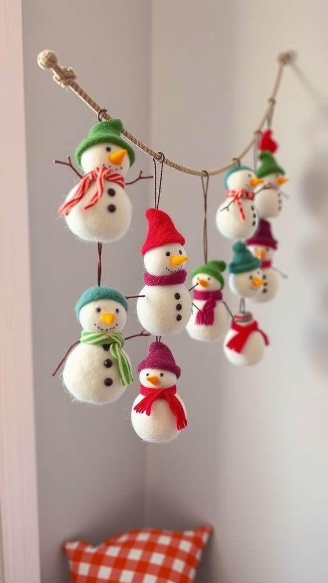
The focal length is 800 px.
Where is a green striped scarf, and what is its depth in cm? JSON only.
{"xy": [114, 351], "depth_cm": 76.1}
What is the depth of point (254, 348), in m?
1.020
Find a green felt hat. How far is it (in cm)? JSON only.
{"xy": [105, 137], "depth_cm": 75.3}
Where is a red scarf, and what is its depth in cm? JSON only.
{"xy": [86, 184], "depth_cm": 73.4}
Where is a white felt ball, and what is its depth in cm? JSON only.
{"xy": [101, 214], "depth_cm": 72.1}
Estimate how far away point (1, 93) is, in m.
1.030
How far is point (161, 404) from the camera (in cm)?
79.2
